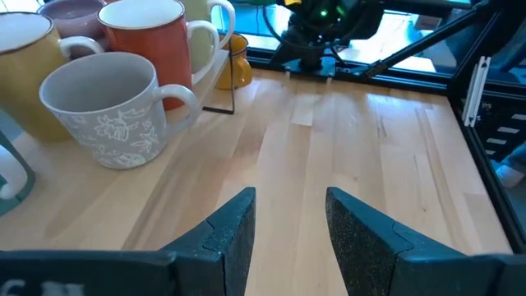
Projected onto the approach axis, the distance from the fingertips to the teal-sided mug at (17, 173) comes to 4.1 inches.
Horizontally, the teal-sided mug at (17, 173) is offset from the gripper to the left.
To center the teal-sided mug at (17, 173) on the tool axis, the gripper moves 8.6 inches to the left and 1.5 inches down.
